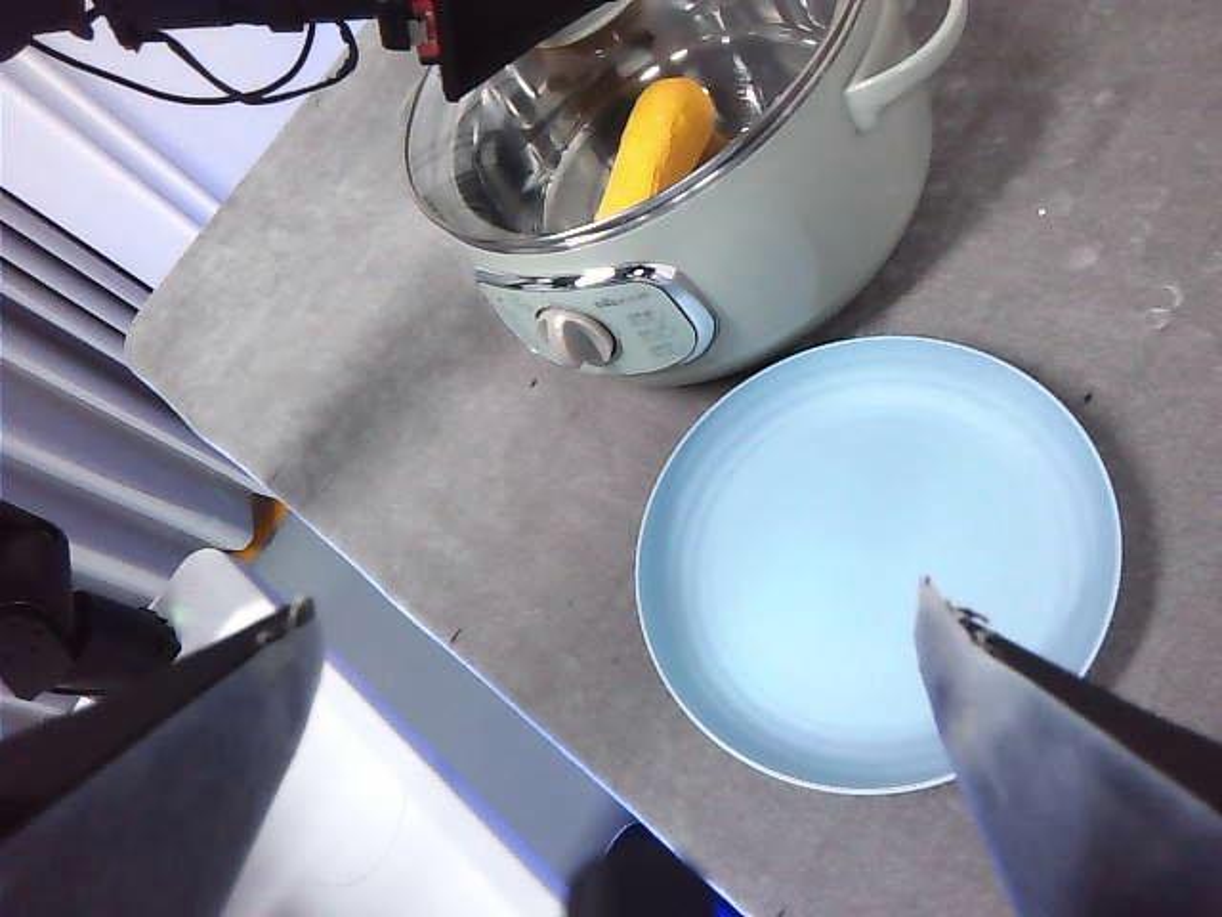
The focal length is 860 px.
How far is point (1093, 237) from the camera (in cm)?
39.7
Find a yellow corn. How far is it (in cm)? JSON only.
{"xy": [669, 134], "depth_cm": 44.2}
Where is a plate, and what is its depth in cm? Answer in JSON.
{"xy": [867, 467], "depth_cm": 39.3}
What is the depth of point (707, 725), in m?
0.360
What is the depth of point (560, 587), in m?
0.450
